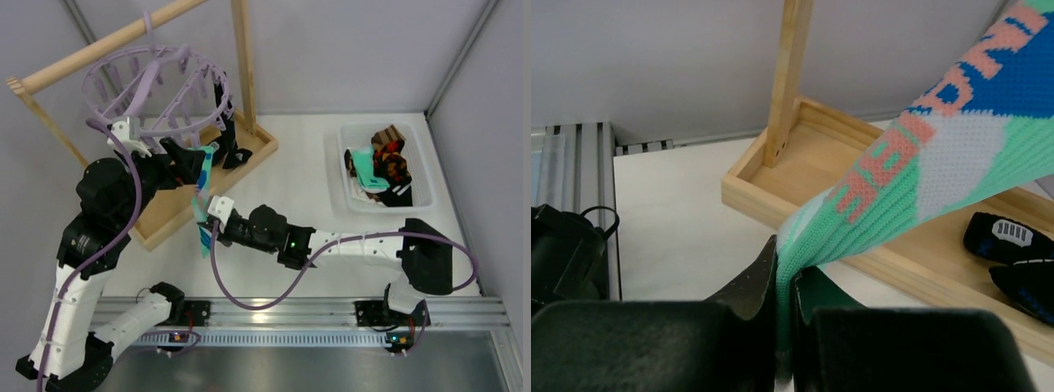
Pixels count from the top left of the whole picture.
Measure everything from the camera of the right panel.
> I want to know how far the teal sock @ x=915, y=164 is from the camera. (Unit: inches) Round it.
about 4 in
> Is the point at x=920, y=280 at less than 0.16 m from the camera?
no
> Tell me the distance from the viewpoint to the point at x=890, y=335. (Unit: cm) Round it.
about 3 cm
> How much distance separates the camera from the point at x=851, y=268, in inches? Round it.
about 17 in
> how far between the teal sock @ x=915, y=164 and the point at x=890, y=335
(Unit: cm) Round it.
about 7 cm
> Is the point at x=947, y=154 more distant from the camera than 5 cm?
yes
